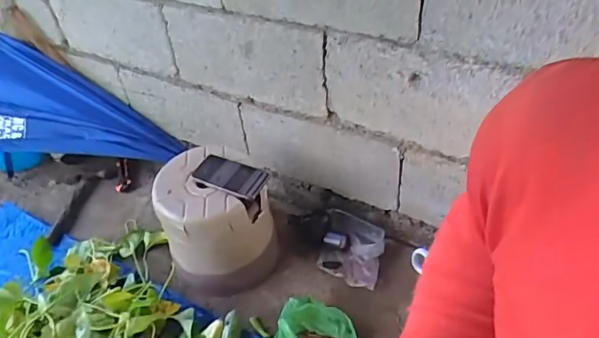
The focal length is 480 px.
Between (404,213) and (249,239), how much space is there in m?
0.36

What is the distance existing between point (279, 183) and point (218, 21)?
44.9 cm

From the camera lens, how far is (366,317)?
100.9 cm

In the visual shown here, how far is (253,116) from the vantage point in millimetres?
1150

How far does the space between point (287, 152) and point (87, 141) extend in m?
0.57

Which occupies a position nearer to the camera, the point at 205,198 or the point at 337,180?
the point at 205,198

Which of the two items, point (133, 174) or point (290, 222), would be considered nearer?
point (290, 222)

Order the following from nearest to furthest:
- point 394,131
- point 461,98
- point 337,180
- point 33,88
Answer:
point 461,98 < point 394,131 < point 337,180 < point 33,88

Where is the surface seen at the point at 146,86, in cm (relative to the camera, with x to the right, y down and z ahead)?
(-41.3, -22.2, 128.7)

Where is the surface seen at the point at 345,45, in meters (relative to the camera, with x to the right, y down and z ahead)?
(0.090, -0.240, 0.933)

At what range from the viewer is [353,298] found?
1.05 m

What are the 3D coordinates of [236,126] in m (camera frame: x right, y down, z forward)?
(-0.166, -0.113, 1.264)

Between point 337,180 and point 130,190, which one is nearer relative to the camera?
point 337,180

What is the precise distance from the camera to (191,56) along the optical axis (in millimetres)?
1122

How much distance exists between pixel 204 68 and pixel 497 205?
0.94m

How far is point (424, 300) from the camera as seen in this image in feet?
1.57

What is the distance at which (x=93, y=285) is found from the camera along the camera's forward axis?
104.1 centimetres

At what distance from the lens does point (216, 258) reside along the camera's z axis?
3.337 ft

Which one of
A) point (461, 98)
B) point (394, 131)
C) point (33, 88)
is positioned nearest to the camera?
point (461, 98)

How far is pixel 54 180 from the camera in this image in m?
1.39

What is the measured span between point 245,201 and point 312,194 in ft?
0.99

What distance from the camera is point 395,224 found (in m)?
1.15

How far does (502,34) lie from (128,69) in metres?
0.94
